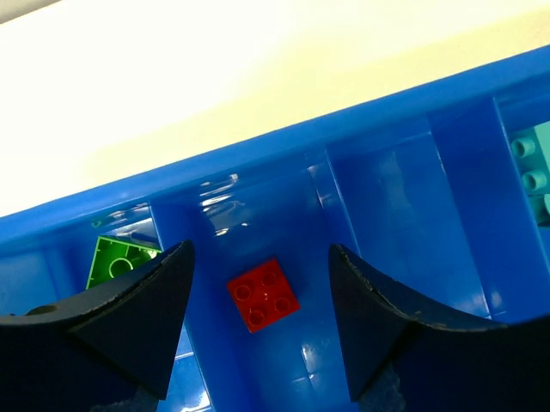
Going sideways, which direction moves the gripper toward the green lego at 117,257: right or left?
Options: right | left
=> left
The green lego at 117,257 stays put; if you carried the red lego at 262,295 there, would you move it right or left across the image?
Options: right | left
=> left
